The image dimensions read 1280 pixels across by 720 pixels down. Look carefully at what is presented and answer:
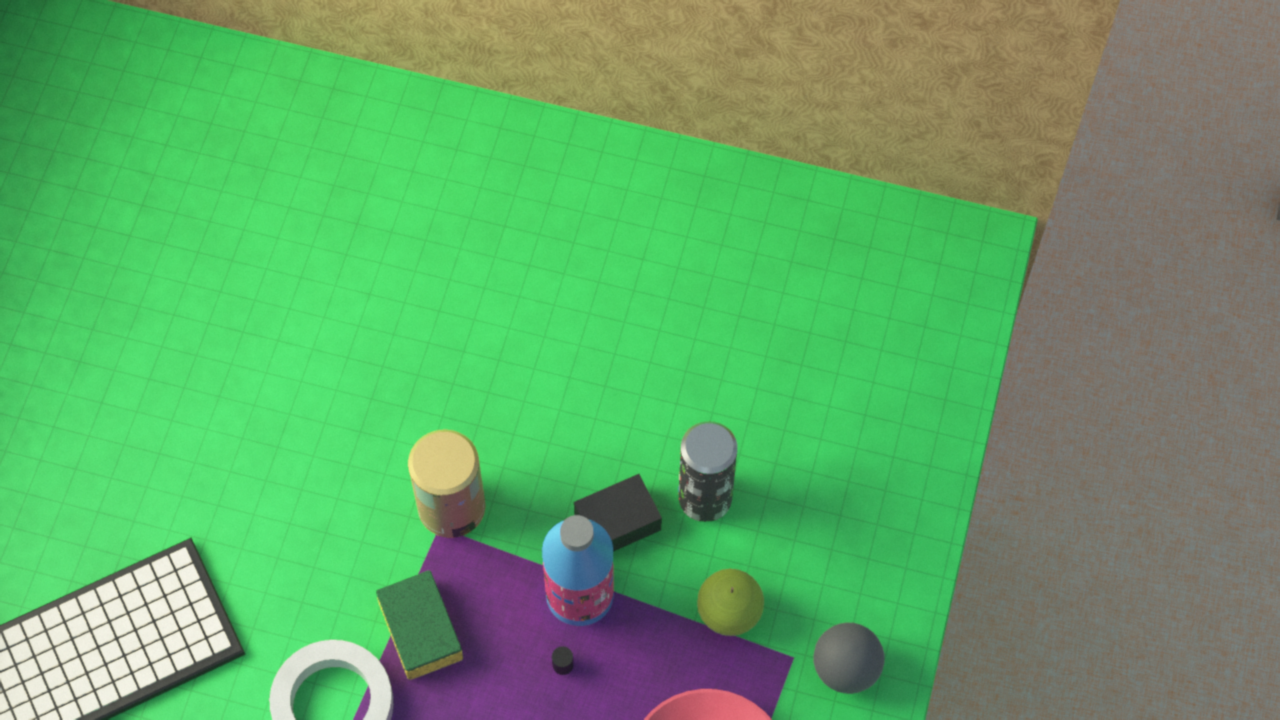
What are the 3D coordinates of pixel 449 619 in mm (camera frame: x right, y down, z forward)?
(-180, 246, 2328)

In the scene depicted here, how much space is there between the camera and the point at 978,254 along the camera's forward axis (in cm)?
253.0

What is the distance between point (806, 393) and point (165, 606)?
2.172 ft

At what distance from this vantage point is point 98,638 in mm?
2335

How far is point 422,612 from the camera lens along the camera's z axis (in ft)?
7.64

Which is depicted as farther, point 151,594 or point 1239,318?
point 1239,318

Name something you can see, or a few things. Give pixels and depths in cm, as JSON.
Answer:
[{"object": "ball", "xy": [849, 658], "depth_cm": 228.0}, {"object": "can", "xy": [447, 483], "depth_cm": 228.9}]

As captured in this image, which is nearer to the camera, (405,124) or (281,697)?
(281,697)

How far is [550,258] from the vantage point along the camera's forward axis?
2.53 metres

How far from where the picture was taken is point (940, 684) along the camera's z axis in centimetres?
321.8

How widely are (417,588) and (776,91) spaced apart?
610 mm

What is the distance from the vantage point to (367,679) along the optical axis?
2.31 meters

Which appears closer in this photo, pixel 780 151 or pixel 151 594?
pixel 151 594

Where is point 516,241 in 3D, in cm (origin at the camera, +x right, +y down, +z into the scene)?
(-12.7, -12.2, 253.4)

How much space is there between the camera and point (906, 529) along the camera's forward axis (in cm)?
240.3

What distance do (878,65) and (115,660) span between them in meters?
0.92

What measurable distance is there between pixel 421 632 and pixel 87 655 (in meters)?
0.32

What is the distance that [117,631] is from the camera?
2.34 metres
